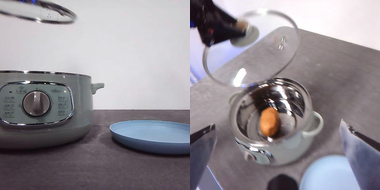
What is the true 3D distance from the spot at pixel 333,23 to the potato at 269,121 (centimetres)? About 60.0cm
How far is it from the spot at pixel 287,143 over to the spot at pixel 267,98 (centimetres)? About 20.1cm
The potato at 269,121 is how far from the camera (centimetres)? About 50.4cm
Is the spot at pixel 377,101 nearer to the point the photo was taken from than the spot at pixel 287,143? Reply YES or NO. NO
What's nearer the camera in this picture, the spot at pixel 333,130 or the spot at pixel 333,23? The spot at pixel 333,130
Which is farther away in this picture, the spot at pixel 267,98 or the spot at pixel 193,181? The spot at pixel 267,98
